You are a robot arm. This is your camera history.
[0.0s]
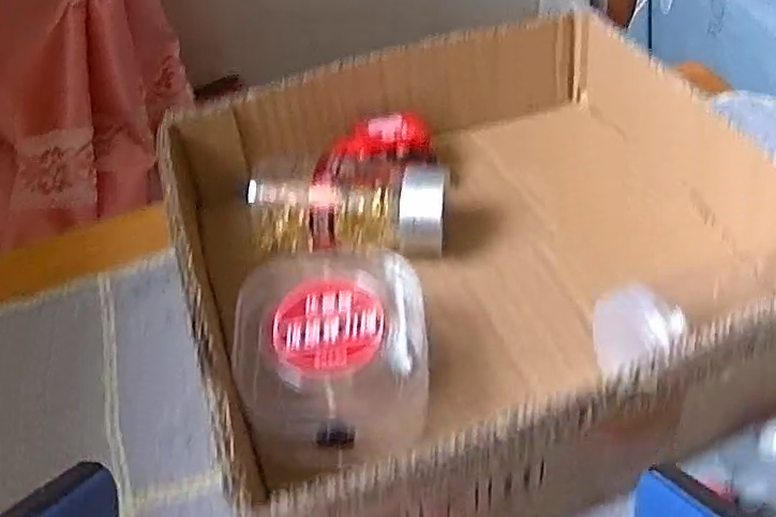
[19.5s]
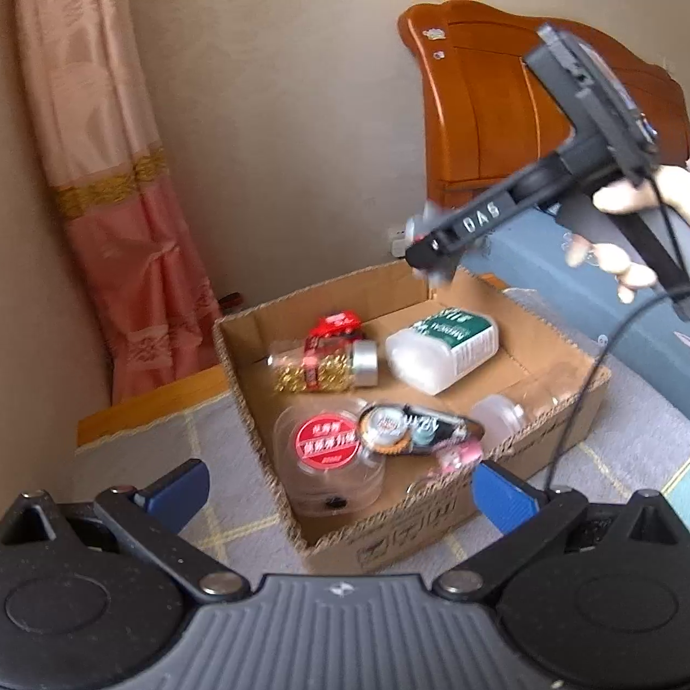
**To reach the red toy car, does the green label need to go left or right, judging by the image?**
Left.

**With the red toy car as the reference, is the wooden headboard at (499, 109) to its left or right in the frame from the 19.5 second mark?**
Right.

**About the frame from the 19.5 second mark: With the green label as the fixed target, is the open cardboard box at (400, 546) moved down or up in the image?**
Up.

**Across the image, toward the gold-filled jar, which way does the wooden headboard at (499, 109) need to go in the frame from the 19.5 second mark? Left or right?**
Left.

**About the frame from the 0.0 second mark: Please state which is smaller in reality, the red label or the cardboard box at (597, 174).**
The red label.

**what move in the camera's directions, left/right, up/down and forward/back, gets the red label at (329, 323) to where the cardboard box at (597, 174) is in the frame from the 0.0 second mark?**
Right: 14.0 centimetres, up: 7.5 centimetres, forward: 12.2 centimetres.

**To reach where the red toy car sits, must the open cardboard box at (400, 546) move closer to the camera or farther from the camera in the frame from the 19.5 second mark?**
Farther.

